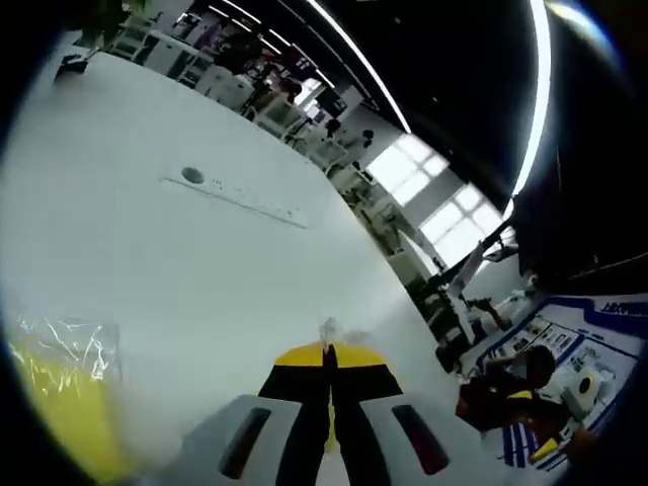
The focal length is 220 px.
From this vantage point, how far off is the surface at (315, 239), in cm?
Maybe 45.5 cm.
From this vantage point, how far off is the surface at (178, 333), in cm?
Maybe 13.1 cm.
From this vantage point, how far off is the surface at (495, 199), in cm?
Maybe 370.5 cm.
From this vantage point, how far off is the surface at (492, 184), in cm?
Maybe 342.8 cm.
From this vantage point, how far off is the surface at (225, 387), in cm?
Maybe 12.9 cm.
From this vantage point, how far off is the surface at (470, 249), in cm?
Maybe 401.1 cm.
